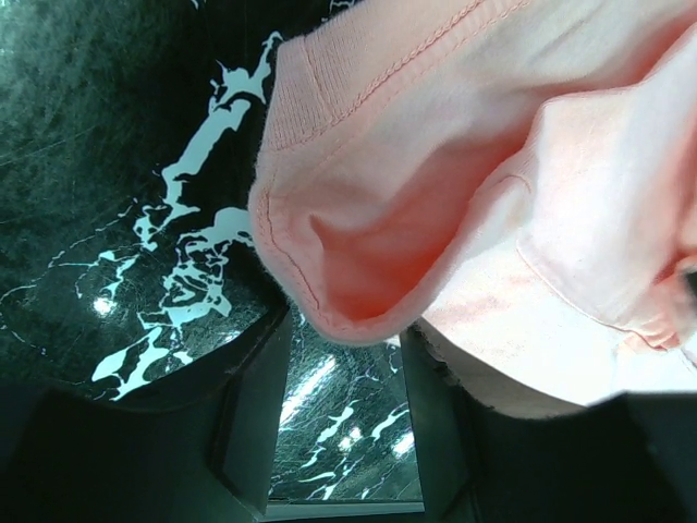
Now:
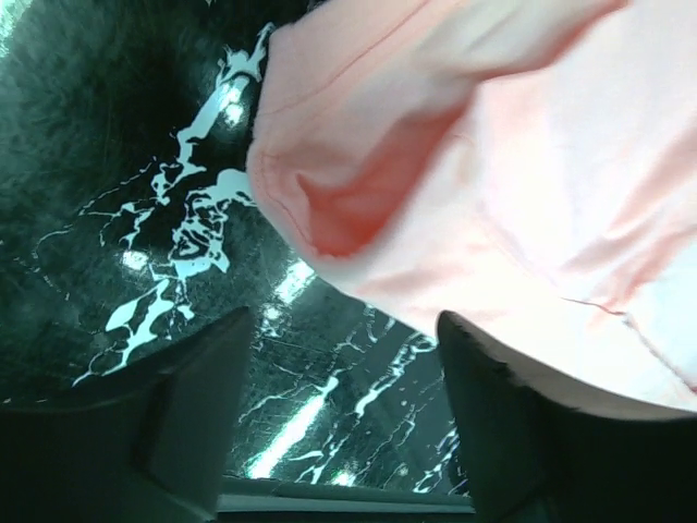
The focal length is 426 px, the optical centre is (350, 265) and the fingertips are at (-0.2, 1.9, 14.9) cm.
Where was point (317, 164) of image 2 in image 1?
[335, 203]
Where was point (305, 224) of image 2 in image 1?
[318, 282]
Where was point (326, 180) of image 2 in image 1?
[345, 220]
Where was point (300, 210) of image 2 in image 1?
[312, 263]
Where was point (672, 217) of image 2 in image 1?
out of view
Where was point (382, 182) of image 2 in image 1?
[416, 217]
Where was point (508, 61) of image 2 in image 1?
[581, 71]
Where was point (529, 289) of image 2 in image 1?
[568, 318]
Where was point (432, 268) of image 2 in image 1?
[464, 304]
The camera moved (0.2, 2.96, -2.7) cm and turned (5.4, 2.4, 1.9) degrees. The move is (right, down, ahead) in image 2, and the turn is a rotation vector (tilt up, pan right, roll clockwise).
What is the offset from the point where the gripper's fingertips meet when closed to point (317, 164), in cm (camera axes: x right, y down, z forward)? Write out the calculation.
In image 1: (335, 203)
Lens distortion: small
Corrected for the turn = (335, 203) rotated by (-5.4, -2.4, -1.9) degrees = (316, 244)
Parallax in y = 244 - 164 = 80 px
Pixels from centre = 244 - 265 = -21 px
Depth = (focal length * move down - pixels from centre * move ahead) / parallax = (426 * 2.96 - (-21) * (-2.7)) / 80 = (1260.96 - 56.7) / 80 = 1204.26 / 80 = 15.1 cm
Right of the camera = (x - centre x) * depth / focal length = (317 - 350) * 15.1 / 426 = -1.2 cm
Down from the camera = (y - centre y) * depth / focal length = (164 - 265) * 15.1 / 426 = -3.6 cm
Offset = (right, down, depth) - fingertips = (-1.2, -3.6, 15.1) - (-0.2, 1.9, 14.9) = (-1.0, -5.5, 0.2) cm
Would closing now pinch that exact spot? no
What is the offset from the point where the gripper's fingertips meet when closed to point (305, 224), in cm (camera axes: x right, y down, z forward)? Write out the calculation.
In image 1: (318, 282)
Lens distortion: small
Corrected for the turn = (318, 282) rotated by (-5.4, -2.4, -1.9) degrees = (301, 324)
Parallax in y = 324 - 224 = 100 px
Pixels from centre = 324 - 265 = 59 px
Depth = (focal length * move down - pixels from centre * move ahead) / parallax = (426 * 2.96 - 59 * (-2.7)) / 100 = (1260.96 - (-159.3)) / 100 = 1420.26 / 100 = 14.2 cm
Right of the camera = (x - centre x) * depth / focal length = (305 - 350) * 14.2 / 426 = -1.5 cm
Down from the camera = (y - centre y) * depth / focal length = (224 - 265) * 14.2 / 426 = -1.4 cm
Offset = (right, down, depth) - fingertips = (-1.5, -1.4, 14.2) - (-0.2, 1.9, 14.9) = (-1.3, -3.3, -0.7) cm
Would closing now pinch that exact spot? no
